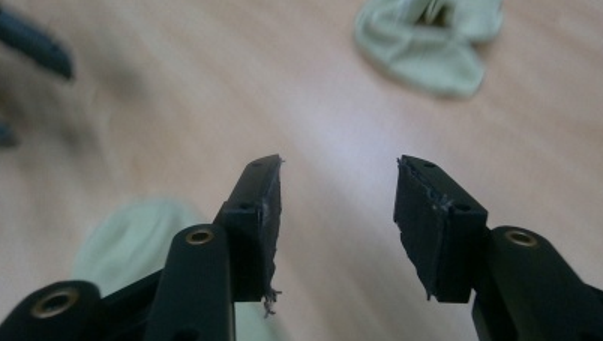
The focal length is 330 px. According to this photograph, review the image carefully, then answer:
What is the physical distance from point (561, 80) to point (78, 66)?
0.328 metres

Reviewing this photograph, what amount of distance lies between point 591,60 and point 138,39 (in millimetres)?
311

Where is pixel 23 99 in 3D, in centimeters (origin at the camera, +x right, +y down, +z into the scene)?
(-19.4, -4.9, 22.9)

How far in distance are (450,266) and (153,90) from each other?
21.5cm

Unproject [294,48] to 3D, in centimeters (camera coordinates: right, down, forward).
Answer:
(-0.5, -8.5, 22.8)

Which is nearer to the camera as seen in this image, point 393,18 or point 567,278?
point 567,278

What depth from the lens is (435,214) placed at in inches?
2.91

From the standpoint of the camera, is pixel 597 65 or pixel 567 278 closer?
pixel 567 278

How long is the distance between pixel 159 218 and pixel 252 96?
3.68 inches

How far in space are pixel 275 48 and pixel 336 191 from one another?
0.115 meters

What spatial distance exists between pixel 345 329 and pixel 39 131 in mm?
228

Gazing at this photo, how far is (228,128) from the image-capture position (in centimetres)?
20.5

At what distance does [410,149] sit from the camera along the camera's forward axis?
0.188 metres

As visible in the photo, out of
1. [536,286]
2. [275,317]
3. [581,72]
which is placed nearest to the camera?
[536,286]

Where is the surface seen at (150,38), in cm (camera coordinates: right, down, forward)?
(-11.3, -9.9, 24.5)

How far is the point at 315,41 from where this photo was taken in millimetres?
229

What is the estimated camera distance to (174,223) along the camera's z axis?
182mm

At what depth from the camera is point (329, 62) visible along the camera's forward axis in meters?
0.220

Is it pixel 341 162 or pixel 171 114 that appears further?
pixel 171 114

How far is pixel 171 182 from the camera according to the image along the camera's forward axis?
0.192 meters

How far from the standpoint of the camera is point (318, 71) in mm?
217

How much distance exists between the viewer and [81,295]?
0.056m

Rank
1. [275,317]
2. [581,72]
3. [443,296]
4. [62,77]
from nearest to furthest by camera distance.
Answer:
[443,296] → [275,317] → [62,77] → [581,72]
